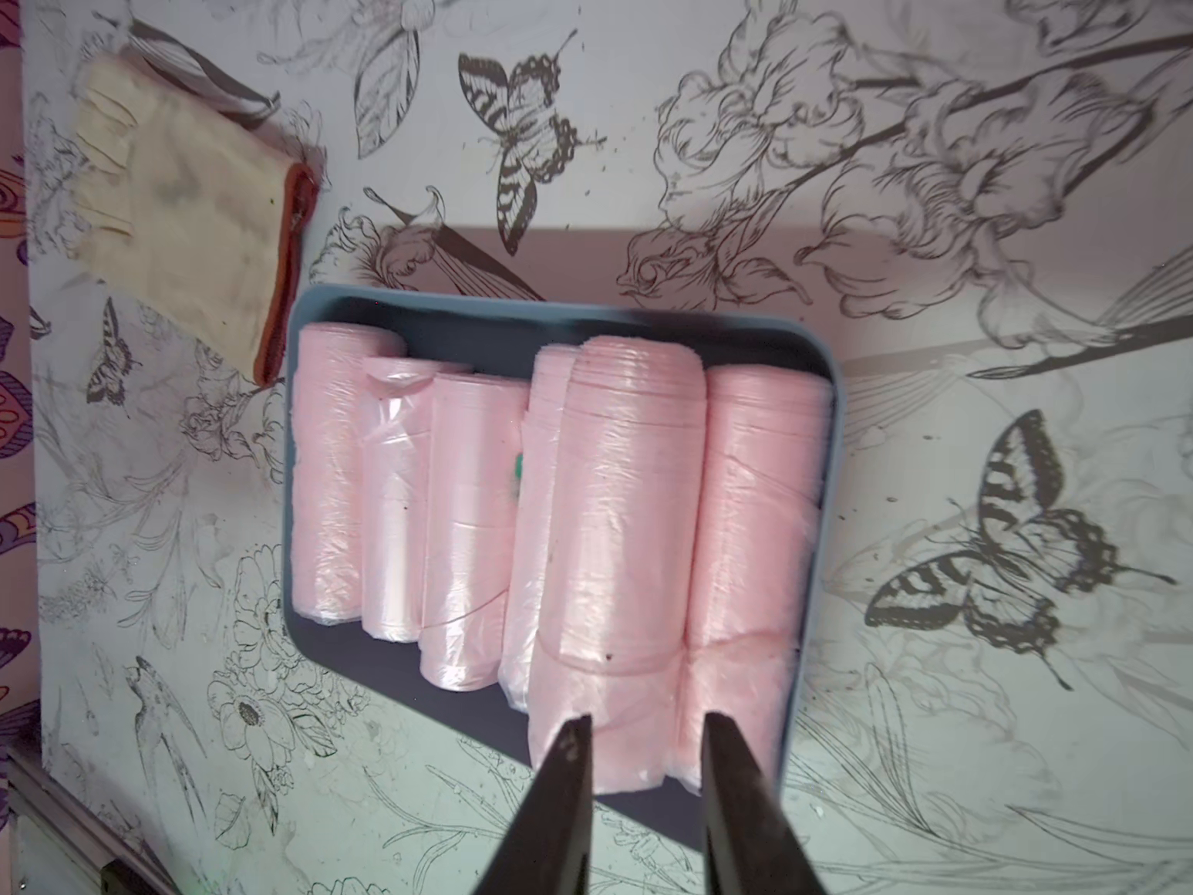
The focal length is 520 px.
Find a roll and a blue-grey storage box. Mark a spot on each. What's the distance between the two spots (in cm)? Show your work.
Roll: at (337, 345), depth ≈ 24.5 cm
Blue-grey storage box: at (491, 336), depth ≈ 26.1 cm
Offset across the image ≈ 6.8 cm
Depth offset = 26.1 - 24.5 = 1.6 cm
Total distance = √(offset across the image² + depth offset²) = √(6.8² + 1.6²) = 7.0 cm
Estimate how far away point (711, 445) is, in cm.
17.3
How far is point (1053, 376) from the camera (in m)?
0.174
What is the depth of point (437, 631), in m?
0.227
